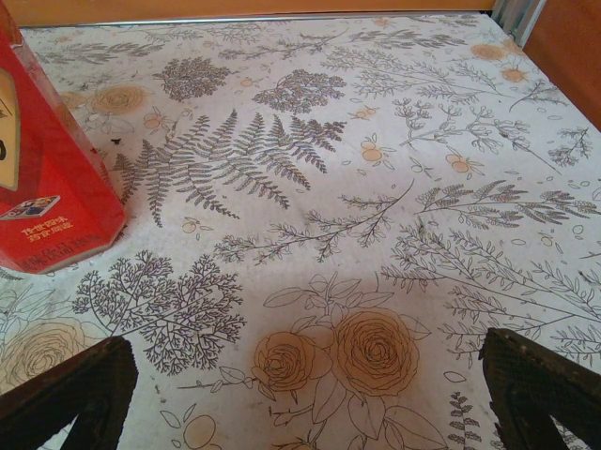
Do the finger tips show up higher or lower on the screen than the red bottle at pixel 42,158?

Lower.

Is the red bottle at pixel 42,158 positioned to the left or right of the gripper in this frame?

Left.

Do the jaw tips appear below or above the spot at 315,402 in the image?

Above.

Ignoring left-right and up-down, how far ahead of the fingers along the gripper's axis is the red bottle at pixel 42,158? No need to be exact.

About 7 centimetres.

